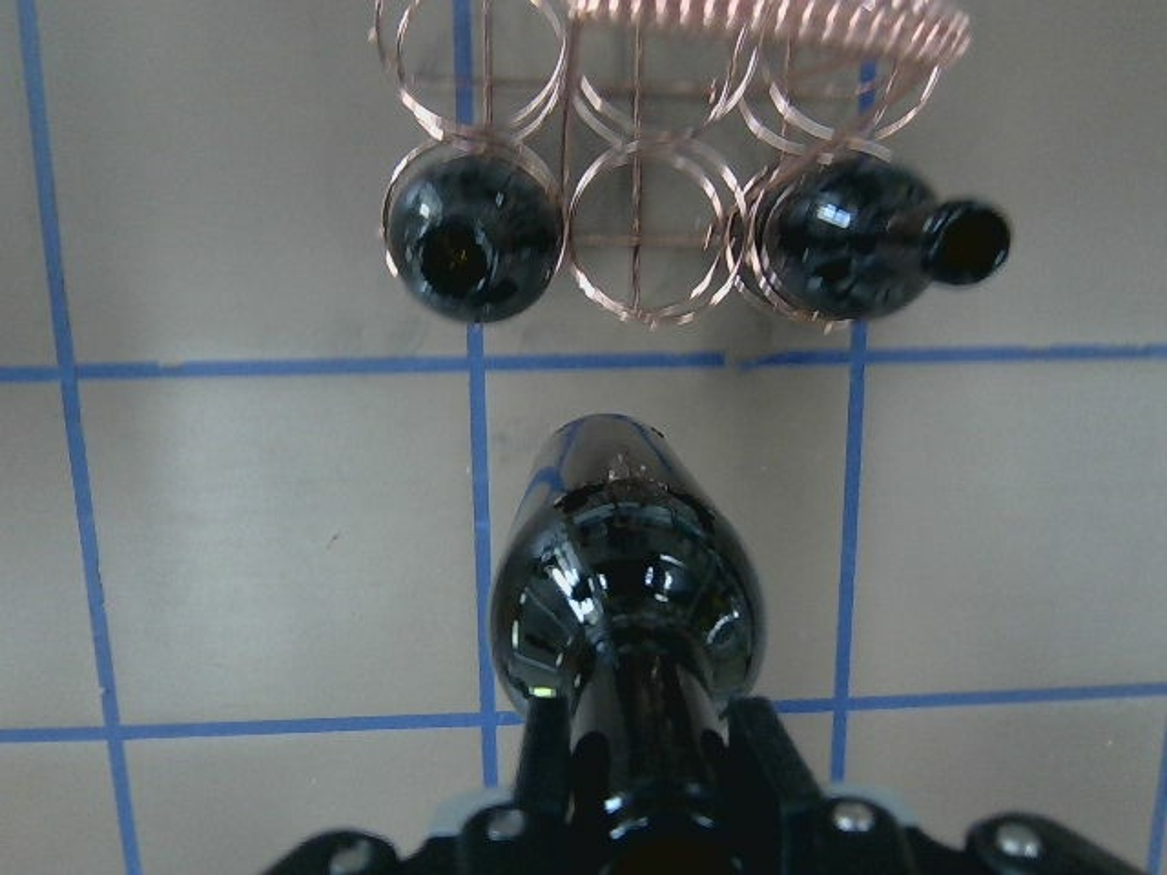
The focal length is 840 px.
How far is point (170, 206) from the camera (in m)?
0.48
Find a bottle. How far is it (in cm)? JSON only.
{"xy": [471, 219], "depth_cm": 25.2}
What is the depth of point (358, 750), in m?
0.56
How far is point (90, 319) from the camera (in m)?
0.49
